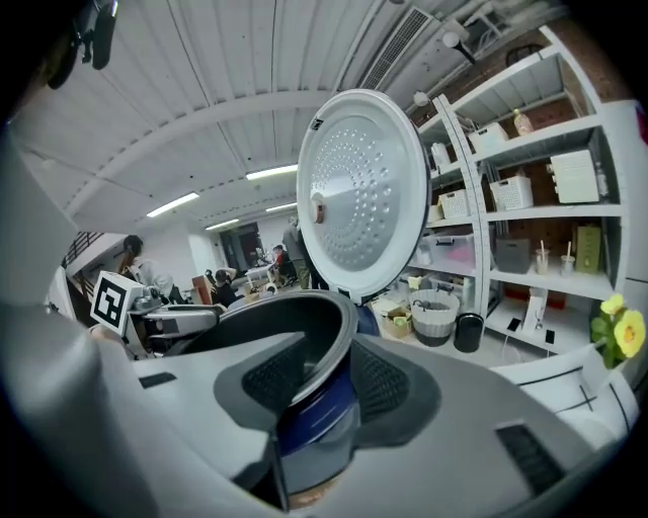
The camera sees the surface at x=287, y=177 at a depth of 352 cm.
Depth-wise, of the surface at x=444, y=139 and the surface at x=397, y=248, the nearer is the surface at x=397, y=248.
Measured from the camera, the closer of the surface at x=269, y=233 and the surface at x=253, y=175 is the surface at x=253, y=175.
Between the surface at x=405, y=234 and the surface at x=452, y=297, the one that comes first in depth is the surface at x=405, y=234.
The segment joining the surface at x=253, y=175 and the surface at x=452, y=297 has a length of 317 cm.
